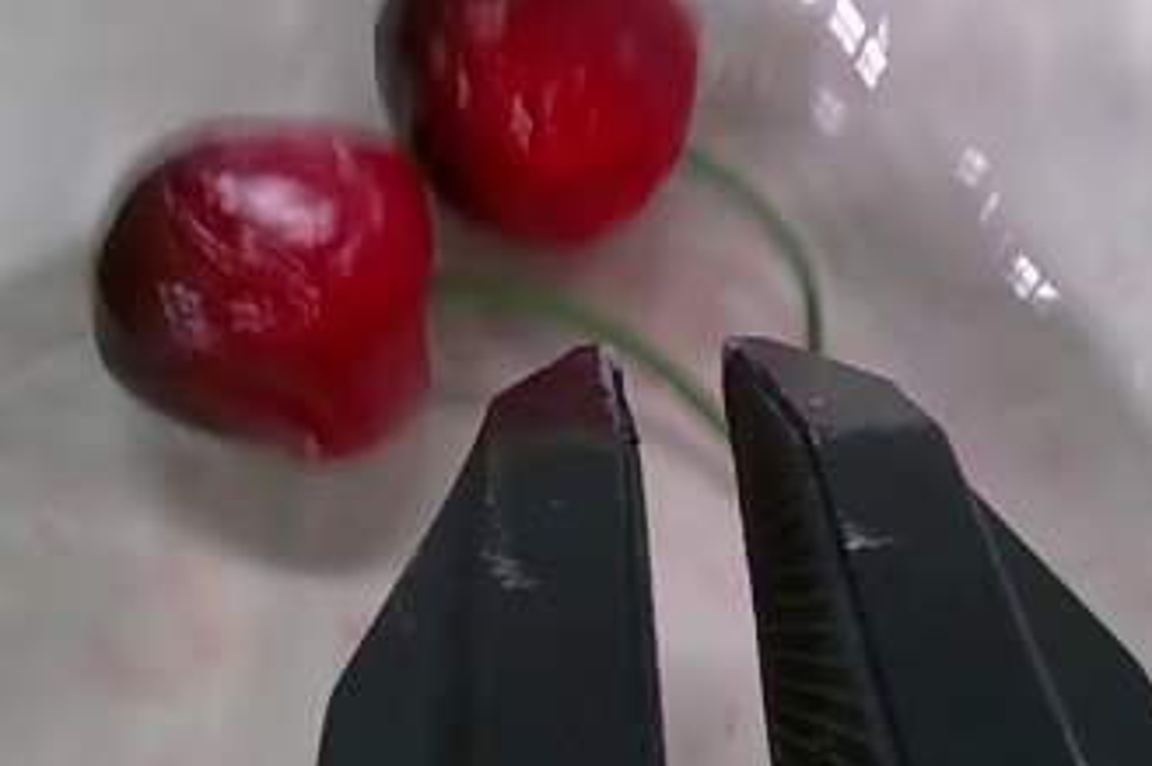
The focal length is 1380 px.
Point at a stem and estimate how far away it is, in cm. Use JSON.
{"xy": [512, 295], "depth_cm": 14.5}
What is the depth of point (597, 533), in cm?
7.1
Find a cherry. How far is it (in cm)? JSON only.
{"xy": [264, 260], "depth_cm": 11.8}
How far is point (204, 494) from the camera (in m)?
0.14
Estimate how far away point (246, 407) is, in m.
0.12
